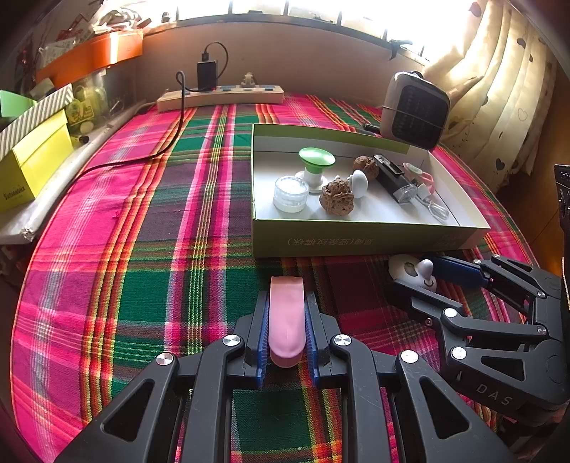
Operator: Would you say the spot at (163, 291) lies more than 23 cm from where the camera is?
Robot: no
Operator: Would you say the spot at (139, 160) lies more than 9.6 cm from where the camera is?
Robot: yes
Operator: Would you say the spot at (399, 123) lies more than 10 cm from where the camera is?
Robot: yes
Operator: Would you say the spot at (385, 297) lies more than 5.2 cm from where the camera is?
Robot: yes
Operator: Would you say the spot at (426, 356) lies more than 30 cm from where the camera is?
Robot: no
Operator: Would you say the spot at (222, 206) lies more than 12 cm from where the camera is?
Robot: yes
